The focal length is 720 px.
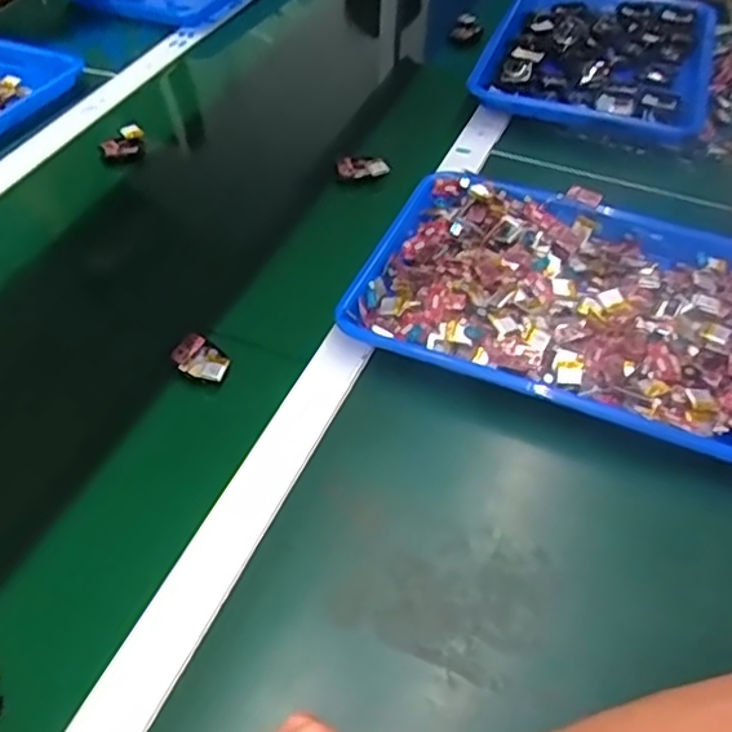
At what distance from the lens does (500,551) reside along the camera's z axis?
46.9cm

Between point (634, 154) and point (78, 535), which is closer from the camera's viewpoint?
point (78, 535)

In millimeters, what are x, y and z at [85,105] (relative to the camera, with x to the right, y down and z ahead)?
(-342, -317, 881)

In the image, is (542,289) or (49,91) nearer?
(542,289)

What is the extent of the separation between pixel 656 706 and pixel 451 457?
21.6 centimetres

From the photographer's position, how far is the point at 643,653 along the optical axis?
42.3 cm

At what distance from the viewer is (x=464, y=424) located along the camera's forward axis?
0.549 m

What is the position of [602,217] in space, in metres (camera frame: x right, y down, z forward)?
(0.213, -0.133, 0.671)

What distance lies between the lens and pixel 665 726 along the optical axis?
1.132 feet

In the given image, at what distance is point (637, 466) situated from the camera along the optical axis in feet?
1.719

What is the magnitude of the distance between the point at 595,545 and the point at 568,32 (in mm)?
675

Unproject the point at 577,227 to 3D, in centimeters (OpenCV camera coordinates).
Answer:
(19.3, -12.5, 67.7)

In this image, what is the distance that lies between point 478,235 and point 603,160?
0.656 feet

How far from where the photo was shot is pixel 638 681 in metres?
0.412

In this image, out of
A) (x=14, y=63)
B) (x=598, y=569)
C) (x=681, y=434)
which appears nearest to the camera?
(x=598, y=569)

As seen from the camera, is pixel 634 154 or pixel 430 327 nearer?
pixel 430 327

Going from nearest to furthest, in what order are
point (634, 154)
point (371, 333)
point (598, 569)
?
point (598, 569)
point (371, 333)
point (634, 154)

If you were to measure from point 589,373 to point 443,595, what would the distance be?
201mm

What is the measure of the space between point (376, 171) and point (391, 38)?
3.356ft

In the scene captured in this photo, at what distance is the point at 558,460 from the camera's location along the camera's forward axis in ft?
1.756

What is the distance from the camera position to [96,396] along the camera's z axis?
1.894 ft

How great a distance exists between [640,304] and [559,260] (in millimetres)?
79

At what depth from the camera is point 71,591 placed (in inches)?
22.94
